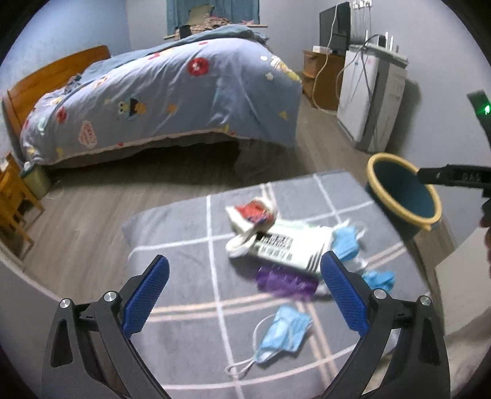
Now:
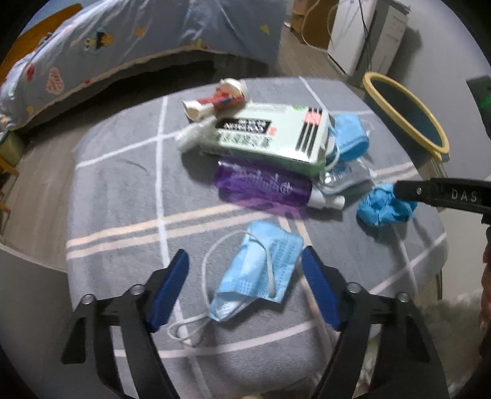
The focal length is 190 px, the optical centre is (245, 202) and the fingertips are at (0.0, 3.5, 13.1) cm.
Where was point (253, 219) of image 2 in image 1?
[280, 303]
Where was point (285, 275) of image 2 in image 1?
[299, 337]
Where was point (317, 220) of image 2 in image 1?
[321, 301]
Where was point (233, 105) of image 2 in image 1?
[267, 223]
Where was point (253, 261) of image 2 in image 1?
[281, 329]
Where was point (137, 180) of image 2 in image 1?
[196, 272]
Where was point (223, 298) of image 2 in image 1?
[263, 350]
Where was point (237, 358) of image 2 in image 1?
[267, 386]
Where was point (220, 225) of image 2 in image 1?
[259, 307]
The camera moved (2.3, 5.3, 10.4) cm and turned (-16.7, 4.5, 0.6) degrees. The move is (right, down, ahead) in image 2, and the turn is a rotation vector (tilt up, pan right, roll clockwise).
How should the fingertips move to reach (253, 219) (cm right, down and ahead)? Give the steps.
In image 1: (280, 303)
Lens distortion: too large to triangulate
Estimated depth ≈ 17.7 cm
Right of the camera = (x - centre x) * depth / focal length = (253 - 245) * 17.7 / 190 = 0.7 cm
Down from the camera = (y - centre y) * depth / focal length = (219 - 202) * 17.7 / 190 = 1.6 cm
Offset = (right, down, depth) - fingertips = (0.7, 1.6, 17.7) - (0.0, 3.5, 13.1) = (0.7, -1.9, 4.6) cm
Between the fingers? no
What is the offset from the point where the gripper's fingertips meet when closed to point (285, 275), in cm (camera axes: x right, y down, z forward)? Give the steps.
In image 1: (299, 337)
Lens distortion: too large to triangulate
Estimated depth ≈ 13.1 cm
Right of the camera ≈ 3.0 cm
Down from the camera ≈ 5.4 cm
Offset = (right, down, depth) - fingertips = (3.0, 5.4, 13.1) - (0.0, 3.5, 13.1) = (3.0, 1.9, 0.0) cm
Between the fingers? no
